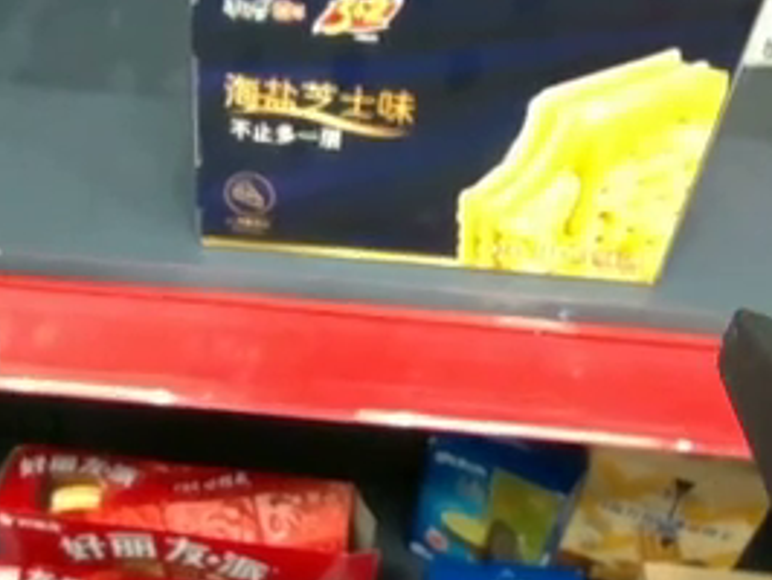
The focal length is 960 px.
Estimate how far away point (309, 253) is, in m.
0.288
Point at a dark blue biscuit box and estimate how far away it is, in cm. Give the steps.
Pixel: (465, 73)
Edge pixels: (199, 71), (717, 117)
Size in pixels = √((717 − 199)² + (117 − 71)²) = 520 px
Physical size ≈ 13.7 cm
Distance from the camera = focal length × physical size ÷ size in pixels = 960 × 13.7 ÷ 520 = 25.3 cm
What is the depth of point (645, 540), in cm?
56.3
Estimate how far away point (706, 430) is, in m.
0.282
